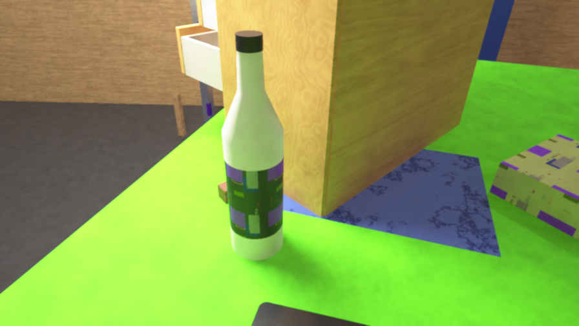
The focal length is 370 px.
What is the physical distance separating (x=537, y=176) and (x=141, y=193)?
2.182 ft

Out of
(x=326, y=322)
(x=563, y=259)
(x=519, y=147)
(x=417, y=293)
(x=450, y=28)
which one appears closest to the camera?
(x=326, y=322)

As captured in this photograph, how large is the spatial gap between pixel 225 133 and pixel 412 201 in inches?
14.51

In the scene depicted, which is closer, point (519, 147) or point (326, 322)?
point (326, 322)

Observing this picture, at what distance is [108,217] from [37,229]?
1.69 meters

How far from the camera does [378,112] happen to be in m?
0.60

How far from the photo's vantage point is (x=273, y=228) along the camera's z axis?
506mm

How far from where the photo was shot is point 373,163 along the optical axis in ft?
2.15

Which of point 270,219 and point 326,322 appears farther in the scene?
point 270,219

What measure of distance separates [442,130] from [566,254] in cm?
37.0

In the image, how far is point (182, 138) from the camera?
280.1 cm

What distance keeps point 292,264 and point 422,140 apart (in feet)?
1.40

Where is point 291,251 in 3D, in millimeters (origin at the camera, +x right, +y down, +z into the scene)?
(3, 128, 540)

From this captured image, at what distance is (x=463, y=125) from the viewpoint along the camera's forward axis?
2.975ft

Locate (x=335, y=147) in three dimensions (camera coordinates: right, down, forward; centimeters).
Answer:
(6.8, -2.3, 54.8)

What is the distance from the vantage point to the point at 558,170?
61.9 cm

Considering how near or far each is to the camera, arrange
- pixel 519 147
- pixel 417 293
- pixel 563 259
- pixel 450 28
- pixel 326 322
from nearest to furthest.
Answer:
pixel 326 322 → pixel 417 293 → pixel 563 259 → pixel 450 28 → pixel 519 147

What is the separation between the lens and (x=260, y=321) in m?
0.43

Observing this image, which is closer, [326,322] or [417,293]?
[326,322]

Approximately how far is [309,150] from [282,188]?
0.325 ft

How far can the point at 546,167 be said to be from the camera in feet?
2.06

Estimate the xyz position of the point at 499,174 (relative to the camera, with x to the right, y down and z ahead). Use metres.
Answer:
(0.365, 0.020, 0.646)

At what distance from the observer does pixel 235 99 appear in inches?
16.88
